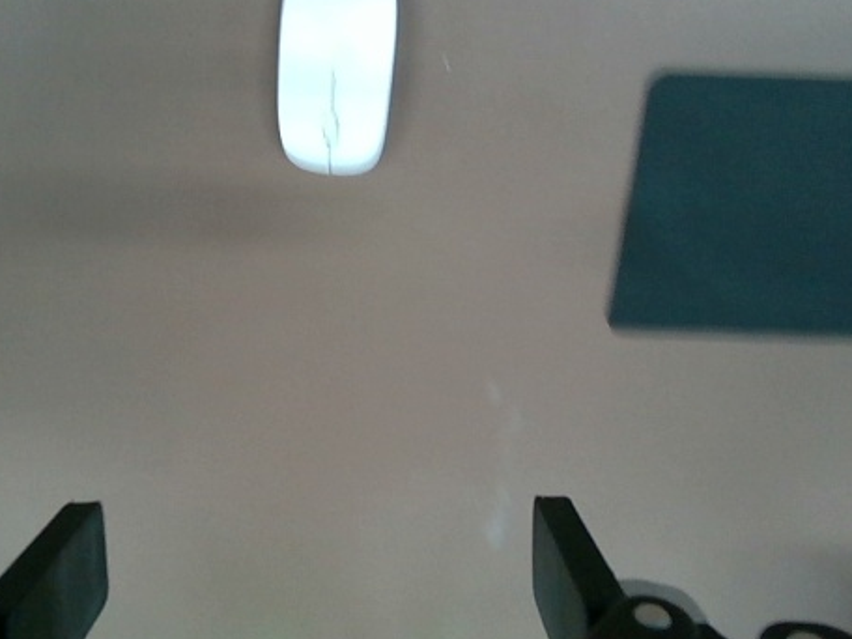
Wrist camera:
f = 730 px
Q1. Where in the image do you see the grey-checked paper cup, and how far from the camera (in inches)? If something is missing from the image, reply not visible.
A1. not visible

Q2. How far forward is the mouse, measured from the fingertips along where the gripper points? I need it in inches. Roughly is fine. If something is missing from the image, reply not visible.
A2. 9 inches

